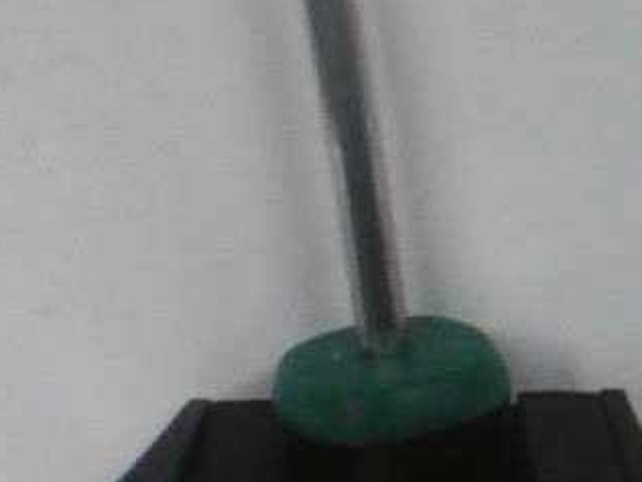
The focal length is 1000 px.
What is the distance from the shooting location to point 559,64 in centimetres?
12.0

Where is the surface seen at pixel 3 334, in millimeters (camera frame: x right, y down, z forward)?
(-40, 12, 132)

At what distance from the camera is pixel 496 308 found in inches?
5.06

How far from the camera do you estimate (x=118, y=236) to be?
0.418 feet

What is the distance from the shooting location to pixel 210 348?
0.131 metres

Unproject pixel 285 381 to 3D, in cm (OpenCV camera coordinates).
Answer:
(-0.4, 1.5, 11.0)

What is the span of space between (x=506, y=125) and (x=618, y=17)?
19 mm

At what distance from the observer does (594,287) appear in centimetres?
12.7

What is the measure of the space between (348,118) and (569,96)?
34 mm

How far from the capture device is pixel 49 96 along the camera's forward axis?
12.4cm

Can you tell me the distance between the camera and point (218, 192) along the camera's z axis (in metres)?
0.125

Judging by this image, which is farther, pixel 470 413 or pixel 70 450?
pixel 70 450

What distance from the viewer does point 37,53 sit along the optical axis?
123 mm

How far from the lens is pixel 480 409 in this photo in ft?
0.347

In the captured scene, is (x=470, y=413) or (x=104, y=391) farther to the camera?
(x=104, y=391)

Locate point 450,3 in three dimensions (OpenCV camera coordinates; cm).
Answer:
(1.6, -2.9, 11.9)
